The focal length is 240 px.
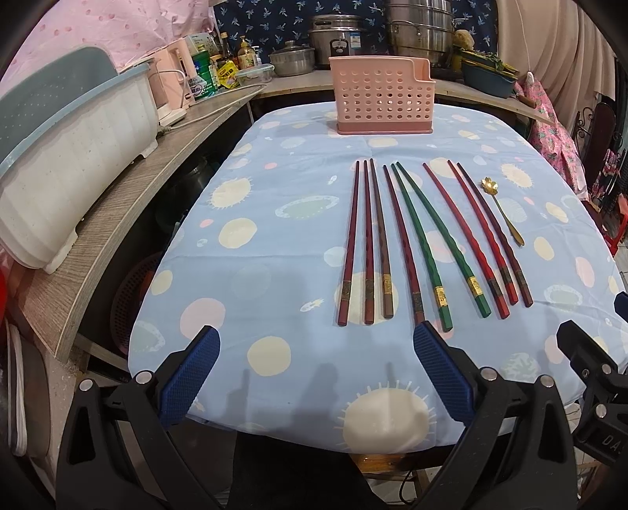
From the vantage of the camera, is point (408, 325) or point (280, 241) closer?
point (408, 325)

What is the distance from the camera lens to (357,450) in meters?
0.125

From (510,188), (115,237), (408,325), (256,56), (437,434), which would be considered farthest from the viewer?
(256,56)

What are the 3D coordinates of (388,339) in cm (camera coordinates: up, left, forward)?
(-6.5, -5.6, 17.1)

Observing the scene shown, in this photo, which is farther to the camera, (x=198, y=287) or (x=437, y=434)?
(x=198, y=287)

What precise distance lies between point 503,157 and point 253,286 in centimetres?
45.6

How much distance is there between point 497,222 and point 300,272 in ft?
0.764

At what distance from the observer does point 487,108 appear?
54.2 cm

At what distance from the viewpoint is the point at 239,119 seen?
0.622 m

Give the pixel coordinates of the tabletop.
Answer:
[275, 243]

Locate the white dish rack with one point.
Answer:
[74,173]

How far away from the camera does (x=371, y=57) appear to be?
10.97 inches

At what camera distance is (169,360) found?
0.075 meters

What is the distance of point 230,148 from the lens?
684 millimetres

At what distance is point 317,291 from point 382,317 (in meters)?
0.060

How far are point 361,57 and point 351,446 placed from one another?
1.550 feet

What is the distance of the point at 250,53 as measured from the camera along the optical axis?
78.7 centimetres

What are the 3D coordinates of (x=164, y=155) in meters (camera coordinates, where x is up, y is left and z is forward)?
(0.169, 0.257, 0.329)

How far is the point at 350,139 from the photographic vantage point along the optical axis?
1.254 feet
